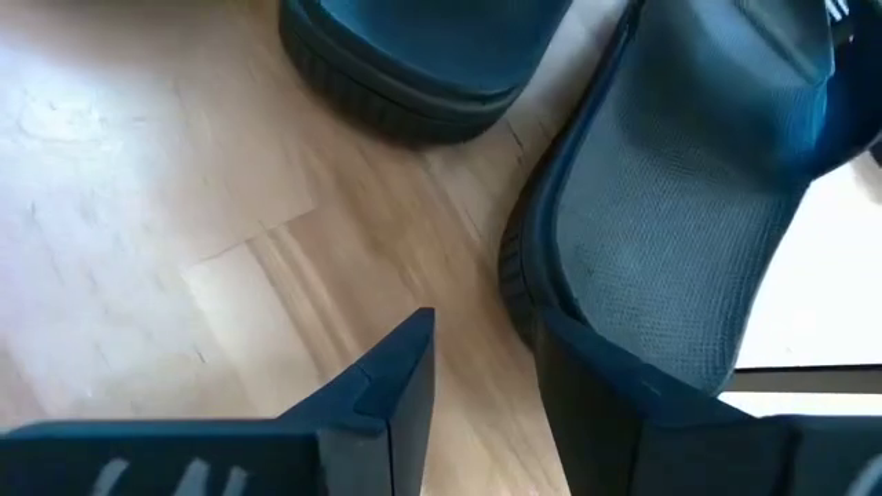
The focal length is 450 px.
Operator: Report fingertip-to-black slide located at (423,64) range. No need to be exact. Answer in a sentence.
Robot: Distance from the claw tips to the black slide located at (423,64) is estimated at 72 mm.
